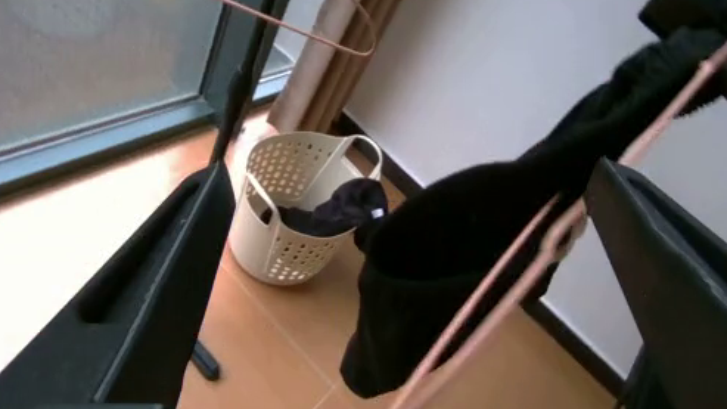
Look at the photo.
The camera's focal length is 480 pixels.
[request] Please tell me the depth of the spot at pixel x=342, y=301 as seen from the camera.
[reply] 153.6 centimeters
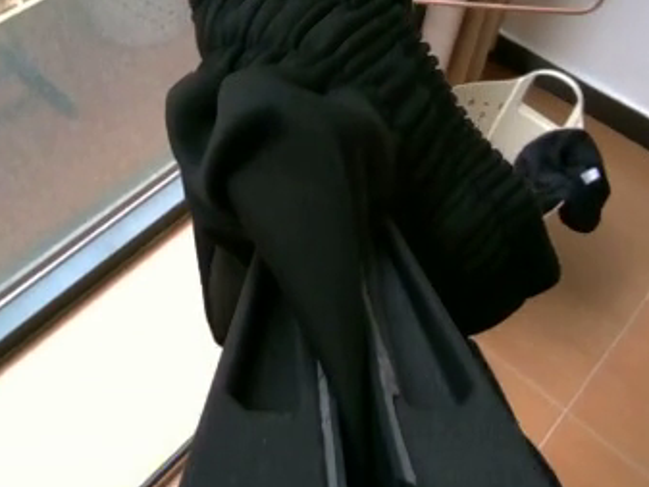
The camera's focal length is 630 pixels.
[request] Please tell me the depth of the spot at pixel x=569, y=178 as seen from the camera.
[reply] 129.6 centimeters
